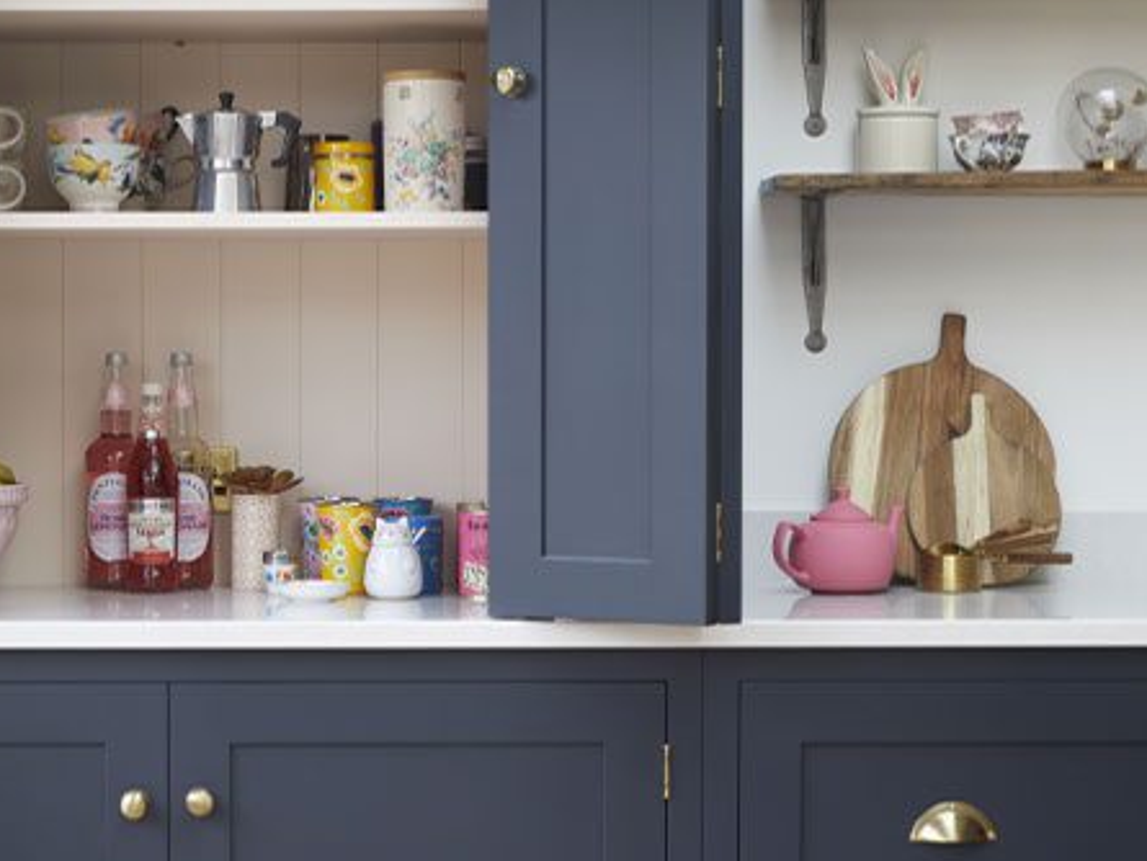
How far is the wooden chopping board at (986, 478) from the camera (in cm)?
292.6
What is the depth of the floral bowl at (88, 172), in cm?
276.0
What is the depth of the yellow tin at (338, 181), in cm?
277.3
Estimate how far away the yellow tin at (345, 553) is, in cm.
277.7
